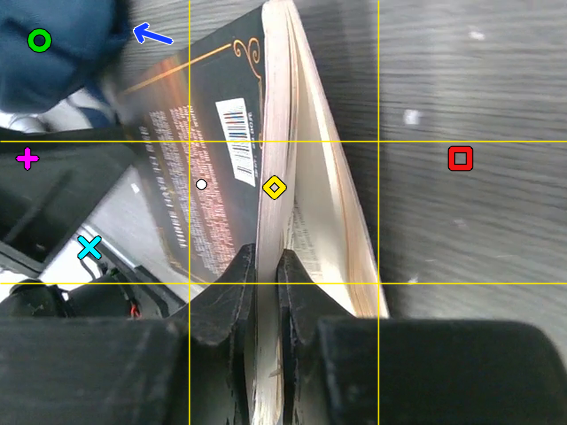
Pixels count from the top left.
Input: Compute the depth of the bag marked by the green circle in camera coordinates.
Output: About 21.6 centimeters.
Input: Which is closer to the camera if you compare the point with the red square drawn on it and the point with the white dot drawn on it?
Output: The point with the red square drawn on it.
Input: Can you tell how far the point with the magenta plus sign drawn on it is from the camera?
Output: About 19.5 centimeters.
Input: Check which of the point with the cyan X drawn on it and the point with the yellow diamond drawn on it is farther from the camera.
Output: The point with the cyan X drawn on it.
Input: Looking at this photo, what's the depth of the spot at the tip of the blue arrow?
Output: About 23.4 centimeters.
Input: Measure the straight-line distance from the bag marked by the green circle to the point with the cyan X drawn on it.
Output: About 37.1 centimeters.
